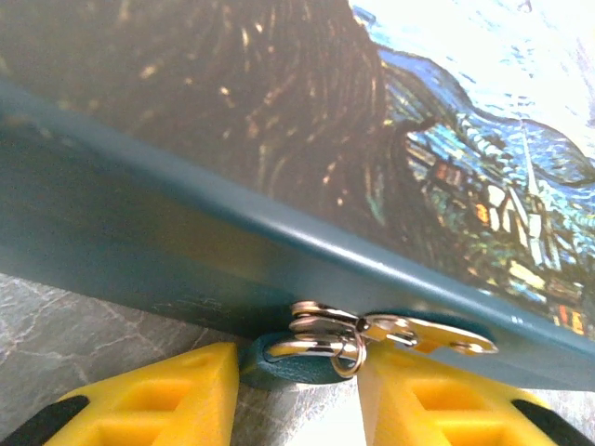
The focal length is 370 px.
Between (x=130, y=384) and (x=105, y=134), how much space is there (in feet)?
0.162

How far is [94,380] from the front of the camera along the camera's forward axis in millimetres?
83

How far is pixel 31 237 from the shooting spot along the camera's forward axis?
6.3cm

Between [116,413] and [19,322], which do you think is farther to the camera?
[19,322]

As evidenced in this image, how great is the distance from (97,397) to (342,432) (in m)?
0.075

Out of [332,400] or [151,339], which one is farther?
[332,400]

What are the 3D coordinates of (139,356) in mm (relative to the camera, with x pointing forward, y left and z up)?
(90, 38, -33)

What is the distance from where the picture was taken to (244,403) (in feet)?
0.324

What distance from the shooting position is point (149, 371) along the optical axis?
0.074 metres

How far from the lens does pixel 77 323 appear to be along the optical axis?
3.35 inches

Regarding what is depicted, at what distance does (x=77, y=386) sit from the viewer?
81mm

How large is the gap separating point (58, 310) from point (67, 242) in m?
0.031

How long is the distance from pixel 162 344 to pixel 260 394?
0.031m

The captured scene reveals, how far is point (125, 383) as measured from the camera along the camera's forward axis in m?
0.069

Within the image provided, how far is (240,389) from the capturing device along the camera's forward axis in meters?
0.099

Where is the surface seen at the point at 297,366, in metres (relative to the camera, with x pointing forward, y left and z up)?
(0.085, -0.001, -0.033)

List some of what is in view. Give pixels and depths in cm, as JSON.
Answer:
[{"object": "padlock", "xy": [284, 364], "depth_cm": 8.4}]

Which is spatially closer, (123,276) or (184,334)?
(123,276)
